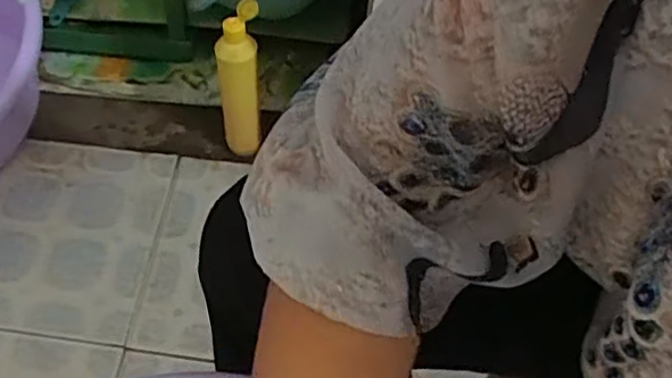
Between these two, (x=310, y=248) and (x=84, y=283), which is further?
(x=84, y=283)

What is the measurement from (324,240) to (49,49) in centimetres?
90.9

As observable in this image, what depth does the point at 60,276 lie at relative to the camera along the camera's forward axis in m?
0.896

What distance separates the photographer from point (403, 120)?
0.315m

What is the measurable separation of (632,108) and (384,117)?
0.100m

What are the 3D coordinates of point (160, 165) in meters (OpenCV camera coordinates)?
(-0.249, -0.034, 0.988)

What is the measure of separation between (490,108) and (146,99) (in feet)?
2.840

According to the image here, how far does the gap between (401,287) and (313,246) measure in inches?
1.81

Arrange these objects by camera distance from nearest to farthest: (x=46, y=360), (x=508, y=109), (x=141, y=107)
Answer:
(x=508, y=109)
(x=46, y=360)
(x=141, y=107)

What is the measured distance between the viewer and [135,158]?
1.000 meters

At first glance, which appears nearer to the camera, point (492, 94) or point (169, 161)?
point (492, 94)

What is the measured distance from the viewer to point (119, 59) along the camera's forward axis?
3.594 feet

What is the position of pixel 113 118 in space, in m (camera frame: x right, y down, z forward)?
(-0.339, -0.107, 1.049)

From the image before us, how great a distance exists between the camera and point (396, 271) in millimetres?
338

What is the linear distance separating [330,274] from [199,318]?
571 mm

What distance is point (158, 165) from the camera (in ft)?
3.243

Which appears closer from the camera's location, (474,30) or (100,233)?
(474,30)

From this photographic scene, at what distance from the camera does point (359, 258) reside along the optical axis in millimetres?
331

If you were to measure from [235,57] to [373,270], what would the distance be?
0.586m

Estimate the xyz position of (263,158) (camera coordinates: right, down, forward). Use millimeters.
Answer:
(-40, -17, 387)

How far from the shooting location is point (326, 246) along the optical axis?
333mm

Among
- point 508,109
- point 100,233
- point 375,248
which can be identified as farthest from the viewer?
point 100,233

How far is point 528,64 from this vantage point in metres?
0.257
